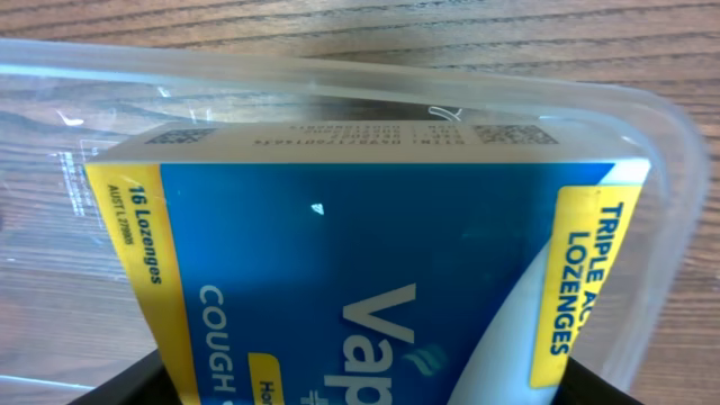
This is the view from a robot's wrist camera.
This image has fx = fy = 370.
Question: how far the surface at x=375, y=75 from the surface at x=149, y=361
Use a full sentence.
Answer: Taking depth into account, the surface at x=375, y=75 and the surface at x=149, y=361 are 133 mm apart.

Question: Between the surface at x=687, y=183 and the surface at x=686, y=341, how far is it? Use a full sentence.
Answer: The distance of the surface at x=686, y=341 from the surface at x=687, y=183 is about 91 mm.

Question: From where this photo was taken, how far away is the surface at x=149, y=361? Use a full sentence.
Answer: The camera is separated from the surface at x=149, y=361 by 67 mm.

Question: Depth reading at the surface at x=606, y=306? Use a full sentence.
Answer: The surface at x=606, y=306 lies at roughly 189 mm from the camera.

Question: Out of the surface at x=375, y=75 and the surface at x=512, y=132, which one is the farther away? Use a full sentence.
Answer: Seen from the camera, of the surface at x=375, y=75 and the surface at x=512, y=132 the further one is the surface at x=375, y=75.

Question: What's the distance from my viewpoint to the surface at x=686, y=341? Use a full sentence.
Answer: The depth of the surface at x=686, y=341 is 193 mm.

